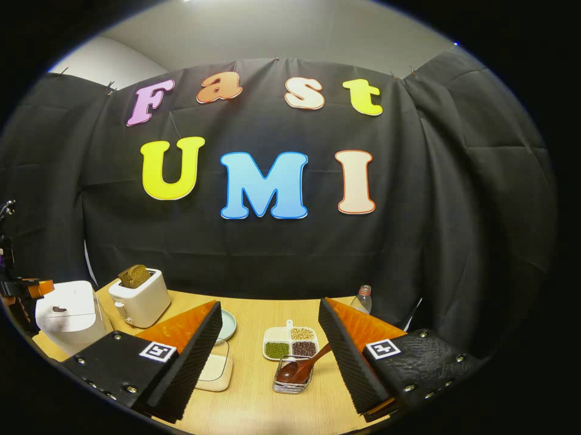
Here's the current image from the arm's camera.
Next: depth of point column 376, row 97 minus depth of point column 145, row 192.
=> 0.112 meters
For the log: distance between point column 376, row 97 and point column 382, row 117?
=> 0.159 meters
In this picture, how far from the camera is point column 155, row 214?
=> 0.717 meters
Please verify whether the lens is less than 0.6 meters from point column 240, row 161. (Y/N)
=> N
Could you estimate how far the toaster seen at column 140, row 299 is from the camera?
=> 0.401 meters
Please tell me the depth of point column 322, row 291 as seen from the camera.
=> 0.831 meters
